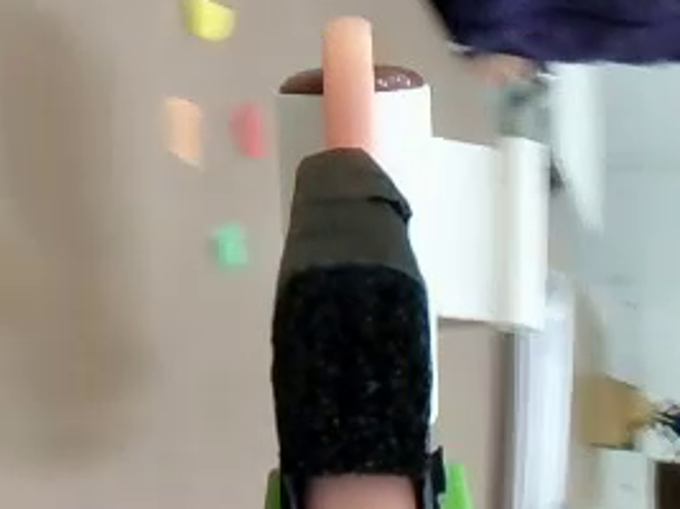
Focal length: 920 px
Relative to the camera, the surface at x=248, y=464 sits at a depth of 380 mm.
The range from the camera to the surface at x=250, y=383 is 384 mm.
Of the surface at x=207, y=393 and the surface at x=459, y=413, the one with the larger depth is the surface at x=459, y=413.
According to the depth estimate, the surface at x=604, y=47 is 805 mm from the camera.
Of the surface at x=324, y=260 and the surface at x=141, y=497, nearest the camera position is the surface at x=324, y=260.
